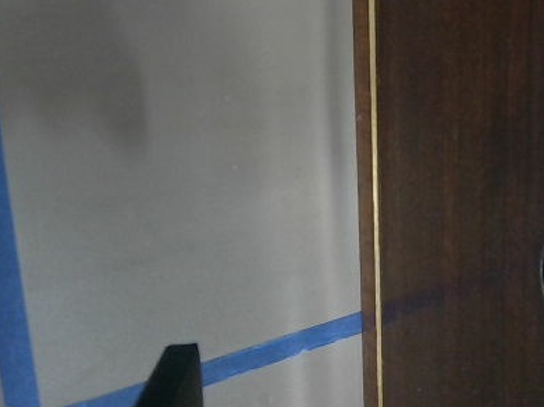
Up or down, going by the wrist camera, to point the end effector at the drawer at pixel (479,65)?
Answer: Up
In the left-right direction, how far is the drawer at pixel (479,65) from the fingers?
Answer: Right: 28 mm
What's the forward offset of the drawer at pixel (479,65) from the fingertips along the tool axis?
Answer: 40 mm
